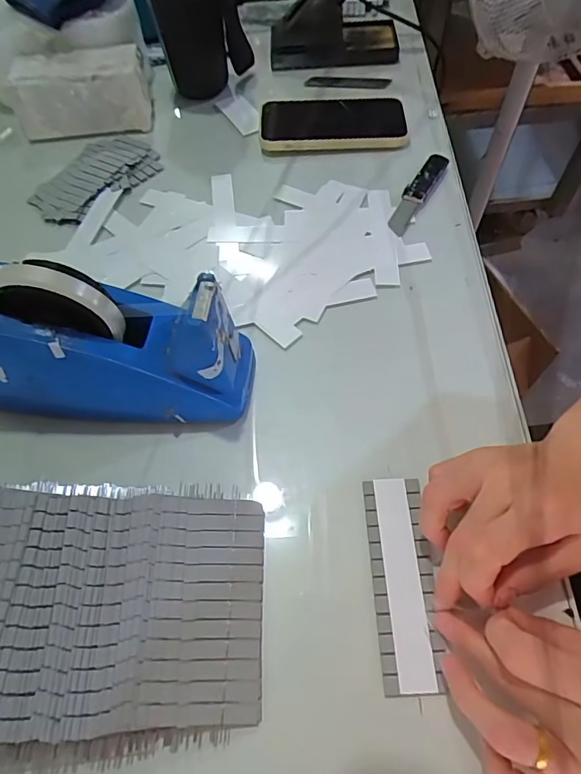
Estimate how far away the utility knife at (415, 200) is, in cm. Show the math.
Edge pixels: (443, 156), (391, 229)
Physical span across the line of sight ≈ 8.9 cm
Apparent span = √((443 - 391)² + (229 - 156)²) = 90 px
Focal length ≈ 480 px
Depth = focal length × physical span / apparent span = 480 × 8.9 / 90 = 47.5 cm
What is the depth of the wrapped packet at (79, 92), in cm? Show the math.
Edge pixels: (11, 102), (151, 86)
Physical span across the line of sight ≈ 15.8 cm
Apparent span = √((151 - 11)² + (102 - 86)²) = 141 px
Depth = focal length × physical span / apparent span = 480 × 15.8 / 141 = 53.8 cm
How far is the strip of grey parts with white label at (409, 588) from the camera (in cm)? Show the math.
Edge pixels: (394, 478), (416, 696)
Physical span across the line of sight ≈ 13.8 cm
Apparent span = √((416 - 394)² + (696 - 478)²) = 219 px
Depth = focal length × physical span / apparent span = 480 × 13.8 / 219 = 30.2 cm
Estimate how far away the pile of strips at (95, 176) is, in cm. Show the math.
Edge pixels: (38, 213), (148, 144)
Physical span across the line of sight ≈ 13.8 cm
Apparent span = √((148 - 38)² + (213 - 144)²) = 130 px
Depth = focal length × physical span / apparent span = 480 × 13.8 / 130 = 51.0 cm
